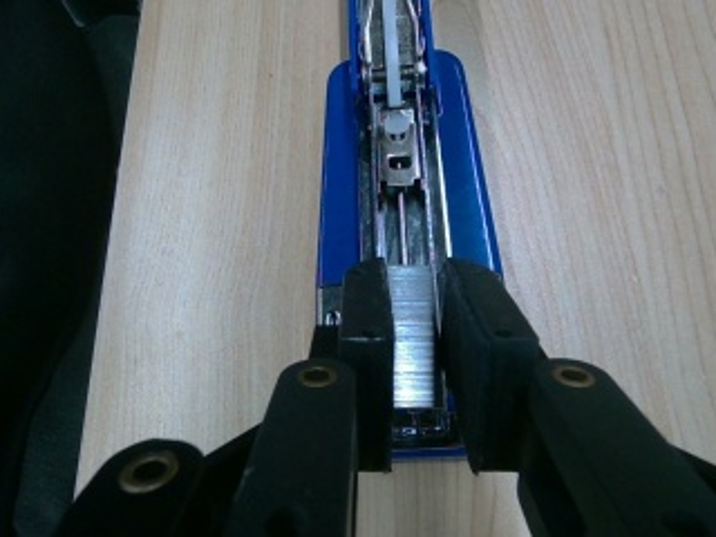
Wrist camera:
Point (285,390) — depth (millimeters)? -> 68 mm
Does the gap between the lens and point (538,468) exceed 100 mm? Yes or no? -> no
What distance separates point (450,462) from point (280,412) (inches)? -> 3.6 in
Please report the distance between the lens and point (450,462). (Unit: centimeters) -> 13.8 cm
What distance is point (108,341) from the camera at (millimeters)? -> 165 mm
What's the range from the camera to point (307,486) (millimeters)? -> 51 mm
